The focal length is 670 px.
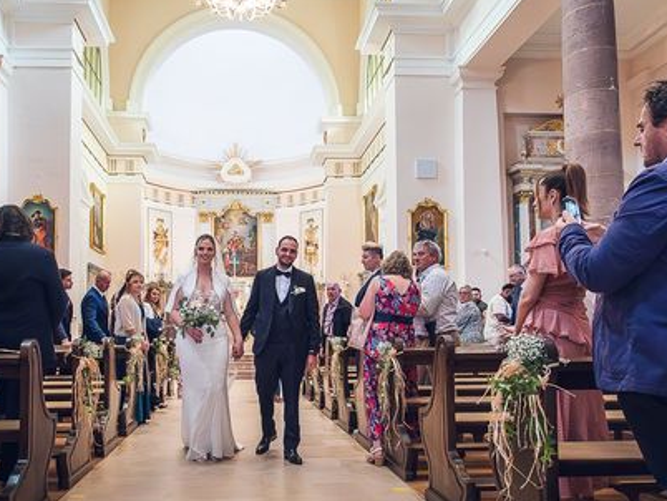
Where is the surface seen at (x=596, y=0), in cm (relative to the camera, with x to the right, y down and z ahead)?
(287, -273, 791)

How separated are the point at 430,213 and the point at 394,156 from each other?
116 cm

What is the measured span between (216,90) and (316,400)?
15736 mm

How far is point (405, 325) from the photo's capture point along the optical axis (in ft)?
17.8

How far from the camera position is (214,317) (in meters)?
5.41

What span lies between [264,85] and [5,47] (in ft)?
41.6

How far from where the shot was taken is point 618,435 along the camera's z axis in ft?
17.2

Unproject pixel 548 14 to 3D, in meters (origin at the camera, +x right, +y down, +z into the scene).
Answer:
(2.95, -3.26, 9.88)

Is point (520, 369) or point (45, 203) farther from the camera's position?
point (45, 203)

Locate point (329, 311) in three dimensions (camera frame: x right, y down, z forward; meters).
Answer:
(-0.07, 0.87, 9.49)

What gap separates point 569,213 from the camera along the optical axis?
2.74 meters

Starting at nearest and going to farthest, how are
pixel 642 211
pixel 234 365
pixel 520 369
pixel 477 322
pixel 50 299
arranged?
1. pixel 642 211
2. pixel 520 369
3. pixel 50 299
4. pixel 477 322
5. pixel 234 365

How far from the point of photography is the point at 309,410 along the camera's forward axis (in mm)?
9093

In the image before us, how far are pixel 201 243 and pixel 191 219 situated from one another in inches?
575

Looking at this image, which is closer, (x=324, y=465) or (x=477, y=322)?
(x=324, y=465)

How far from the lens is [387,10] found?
38.3 feet

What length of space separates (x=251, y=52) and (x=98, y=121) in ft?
31.4

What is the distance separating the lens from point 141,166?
694 inches

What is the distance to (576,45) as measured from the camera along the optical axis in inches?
312

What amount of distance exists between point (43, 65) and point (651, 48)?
1066cm

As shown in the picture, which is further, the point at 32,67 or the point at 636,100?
the point at 636,100

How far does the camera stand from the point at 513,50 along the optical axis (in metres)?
11.2

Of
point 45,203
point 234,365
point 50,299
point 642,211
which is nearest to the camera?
point 642,211
